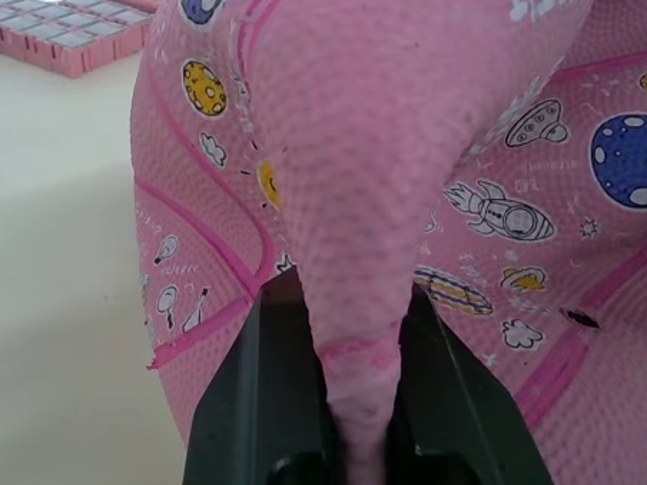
the pink bag near x=450, y=169 camera range (centimetres) = 6.4
closer to viewer the point at x=189, y=5 vs the point at x=531, y=175 = point at x=189, y=5
line length the pink bag near x=450, y=169 to the point at x=576, y=429 (centimetres) = 6.6
Distance (the point at x=543, y=183, the point at x=531, y=175) (centimetres) = 0.3
depth at the point at x=239, y=63 (centimetres) = 7.5
farther item, the point at x=102, y=9 vs the point at x=285, y=391 = point at x=102, y=9
the point at x=543, y=183 or the point at x=576, y=429 farther away = point at x=543, y=183
the point at x=189, y=5 ↔ the point at x=285, y=391 distance (centimetres) = 6.7
